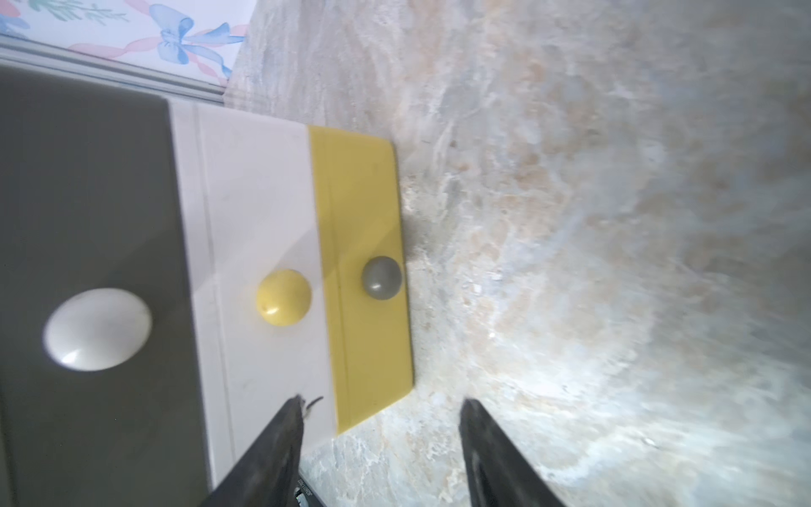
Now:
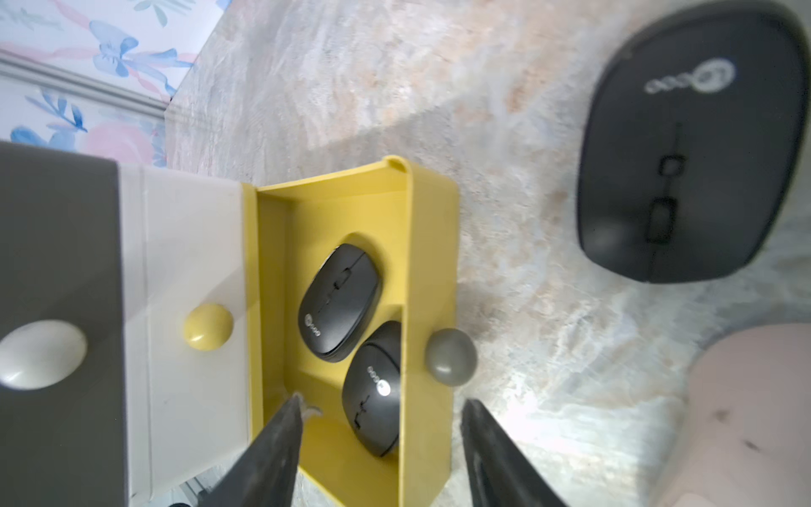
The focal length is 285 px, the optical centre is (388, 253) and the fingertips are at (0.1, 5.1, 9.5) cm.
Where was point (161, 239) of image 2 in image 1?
[223, 191]
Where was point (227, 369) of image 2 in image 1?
[307, 348]
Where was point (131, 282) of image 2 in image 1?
[196, 244]
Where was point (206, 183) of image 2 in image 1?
[268, 124]
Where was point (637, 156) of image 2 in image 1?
out of view
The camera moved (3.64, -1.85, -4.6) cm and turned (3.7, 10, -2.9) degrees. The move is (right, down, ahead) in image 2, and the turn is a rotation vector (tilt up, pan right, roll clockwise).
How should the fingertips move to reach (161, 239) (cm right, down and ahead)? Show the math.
Match in image 1: (223, 191)
Lens distortion: small
With the camera's turn undone = (223, 191) rotated by (-3.7, -10, 2.9) degrees = (155, 193)
Shift in y = 193 − 239 = -46 px
Pixels from centre = 193 − 253 = -60 px
Depth = (focal length × move down − pixels from centre × move ahead) ÷ shift = (285 × (-1.85) − (-60) × (-4.6)) ÷ (-46) = (-527.25 − 276) ÷ (-46) = -803.25 ÷ (-46) = 17.5 cm
Right of the camera = (x − centre x) × depth ÷ focal length = (161 − 388) × 17.5 ÷ 285 = -13.9 cm
Down from the camera = (y − centre y) × depth ÷ focal length = (239 − 253) × 17.5 ÷ 285 = -0.9 cm
From the fingertips = (right, down, depth) − fingertips = (-13.9, -0.9, 17.5) − (0.1, 5.1, 9.5) = (-14.0, -6.0, 8.0) cm
If I closed now, would that point be between the fingertips? no
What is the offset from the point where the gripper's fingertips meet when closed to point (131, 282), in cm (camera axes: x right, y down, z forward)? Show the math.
Match in image 1: (196, 244)
Lens distortion: small
With the camera's turn undone = (196, 244) rotated by (-3.7, -10, 2.9) degrees = (114, 250)
Shift in y = 250 − 282 = -32 px
Pixels from centre = 250 − 253 = -3 px
Depth = (focal length × move down − pixels from centre × move ahead) ÷ shift = (285 × (-1.85) − (-3) × (-4.6)) ÷ (-32) = (-527.25 − 13.8) ÷ (-32) = -541.05 ÷ (-32) = 16.9 cm
Right of the camera = (x − centre x) × depth ÷ focal length = (131 − 388) × 16.9 ÷ 285 = -15.2 cm
Down from the camera = (y − centre y) × depth ÷ focal length = (282 − 253) × 16.9 ÷ 285 = 1.7 cm
From the fingertips = (right, down, depth) − fingertips = (-15.2, 1.7, 16.9) − (0.1, 5.1, 9.5) = (-15.3, -3.4, 7.4) cm
If I closed now, would that point be between the fingertips? no
